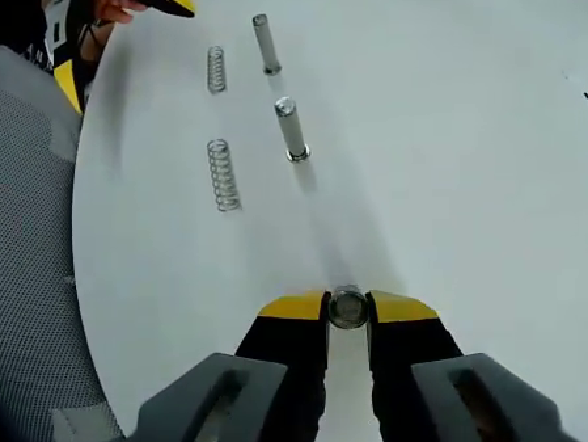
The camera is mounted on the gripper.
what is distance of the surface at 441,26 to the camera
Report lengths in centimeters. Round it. 23 cm.
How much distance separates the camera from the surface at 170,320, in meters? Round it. 0.18 m.
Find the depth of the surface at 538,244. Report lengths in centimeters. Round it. 15 cm.
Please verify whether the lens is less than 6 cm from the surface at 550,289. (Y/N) N.
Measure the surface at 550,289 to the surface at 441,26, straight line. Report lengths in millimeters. 305 mm.
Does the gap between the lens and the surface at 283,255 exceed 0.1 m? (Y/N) Y.
